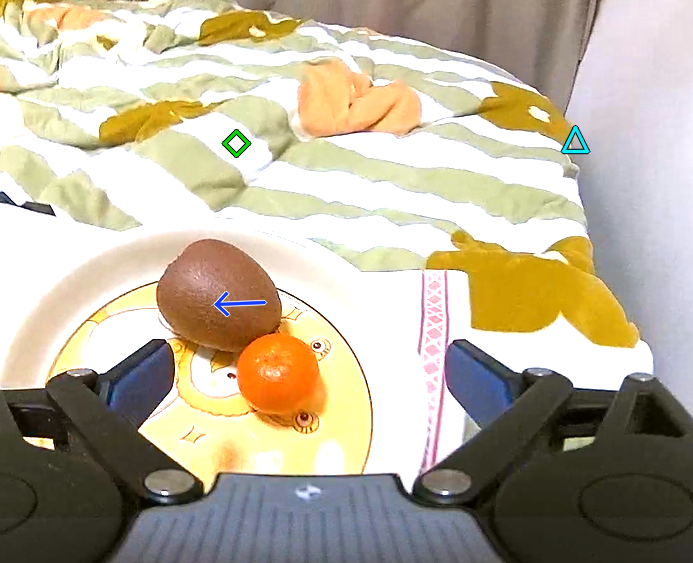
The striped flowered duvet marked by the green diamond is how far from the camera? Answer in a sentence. The striped flowered duvet marked by the green diamond sits 623 mm from the camera.
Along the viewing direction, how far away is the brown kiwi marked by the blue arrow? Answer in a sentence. The brown kiwi marked by the blue arrow lies at roughly 213 mm from the camera.
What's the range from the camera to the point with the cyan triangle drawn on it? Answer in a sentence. The distance between the lens and the point with the cyan triangle drawn on it is 1029 mm.
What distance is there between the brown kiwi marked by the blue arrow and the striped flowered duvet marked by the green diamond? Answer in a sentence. The brown kiwi marked by the blue arrow and the striped flowered duvet marked by the green diamond are 467 mm apart.
